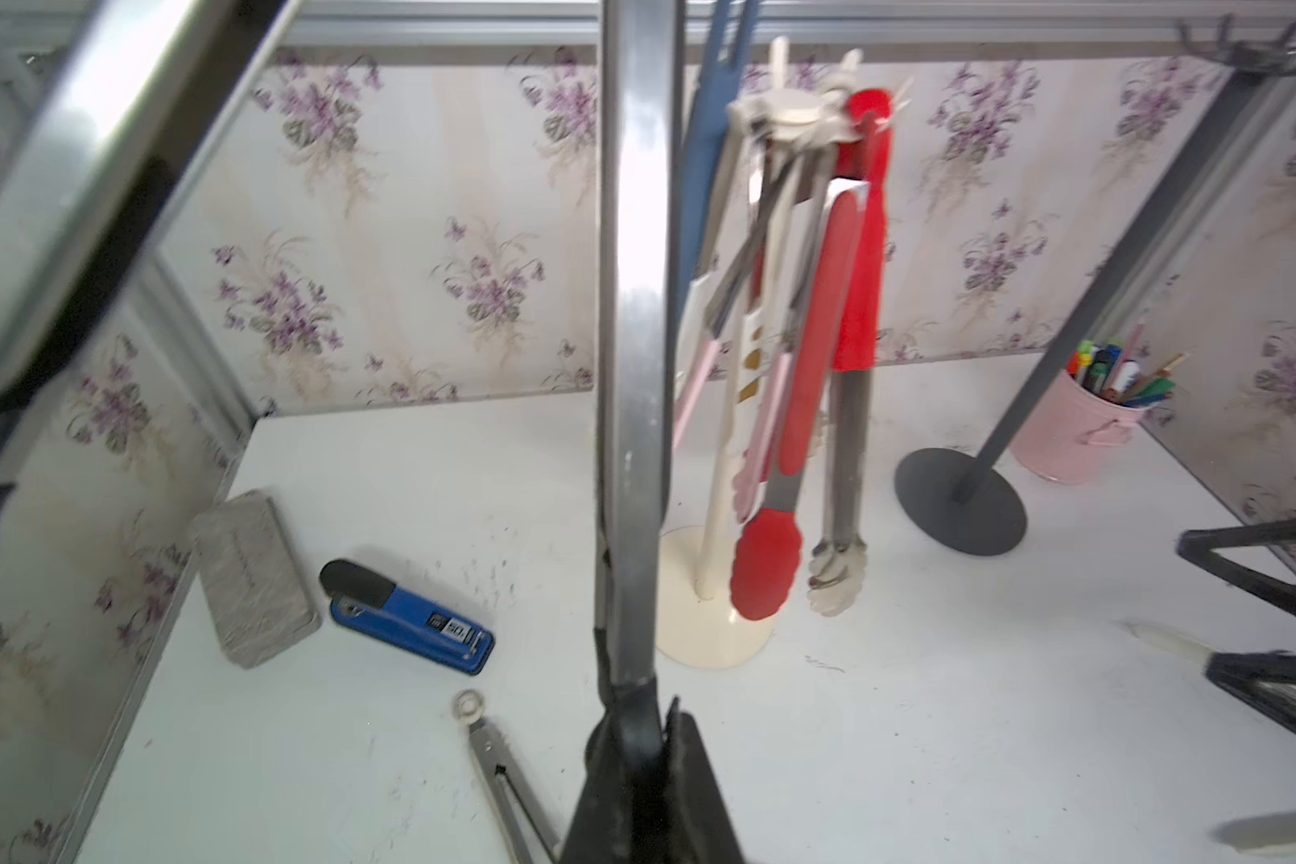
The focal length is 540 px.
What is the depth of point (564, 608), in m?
0.51
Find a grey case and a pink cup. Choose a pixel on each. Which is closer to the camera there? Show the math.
Grey case: at (257, 597), depth ~ 46.4 cm
Pink cup: at (1062, 444), depth ~ 60.3 cm
Comparison: 46.4 < 60.3
Closer to the camera: grey case
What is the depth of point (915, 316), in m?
0.77
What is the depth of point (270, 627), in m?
0.45
